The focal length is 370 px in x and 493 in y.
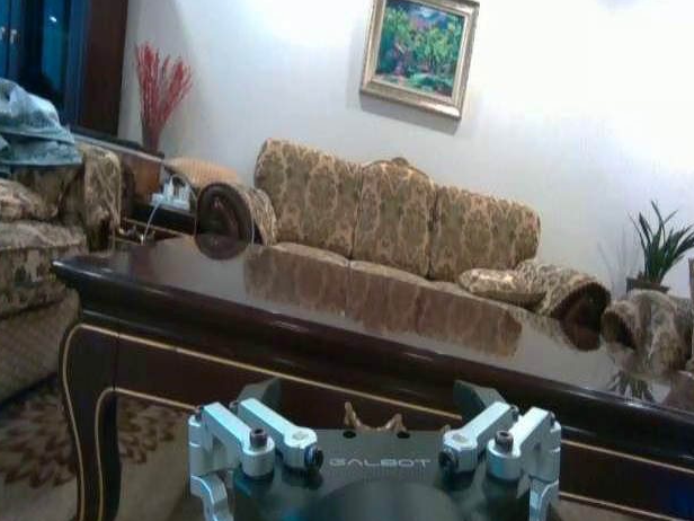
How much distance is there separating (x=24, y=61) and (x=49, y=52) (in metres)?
0.157

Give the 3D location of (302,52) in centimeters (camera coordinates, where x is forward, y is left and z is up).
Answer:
(279.2, 34.3, 118.5)

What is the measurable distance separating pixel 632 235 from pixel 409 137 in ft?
6.271

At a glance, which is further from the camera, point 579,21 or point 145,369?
point 579,21

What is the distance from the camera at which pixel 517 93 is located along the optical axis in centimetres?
282.6

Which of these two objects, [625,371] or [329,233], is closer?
[625,371]

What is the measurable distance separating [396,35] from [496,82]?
818 millimetres

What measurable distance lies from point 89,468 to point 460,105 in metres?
2.762

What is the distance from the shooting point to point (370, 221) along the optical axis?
2.558m

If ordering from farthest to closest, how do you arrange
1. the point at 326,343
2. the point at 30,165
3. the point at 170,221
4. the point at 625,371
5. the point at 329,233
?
the point at 329,233 → the point at 170,221 → the point at 30,165 → the point at 625,371 → the point at 326,343

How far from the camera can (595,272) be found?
2.904 meters

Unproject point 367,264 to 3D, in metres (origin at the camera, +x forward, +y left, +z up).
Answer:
(2.313, -0.125, -0.017)

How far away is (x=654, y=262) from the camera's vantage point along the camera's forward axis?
269.0cm

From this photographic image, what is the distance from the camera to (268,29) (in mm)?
2775

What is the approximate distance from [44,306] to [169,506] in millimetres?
699

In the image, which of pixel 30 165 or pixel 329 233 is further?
pixel 329 233

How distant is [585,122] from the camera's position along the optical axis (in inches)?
112.15

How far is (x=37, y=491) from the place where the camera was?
3.223ft

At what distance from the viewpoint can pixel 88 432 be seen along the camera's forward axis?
33.06 inches

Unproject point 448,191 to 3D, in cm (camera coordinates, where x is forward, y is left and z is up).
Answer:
(261.6, -72.1, 37.2)

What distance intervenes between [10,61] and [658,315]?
3.866 m

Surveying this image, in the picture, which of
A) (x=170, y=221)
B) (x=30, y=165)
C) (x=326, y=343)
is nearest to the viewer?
(x=326, y=343)

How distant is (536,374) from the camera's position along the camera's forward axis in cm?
80.5
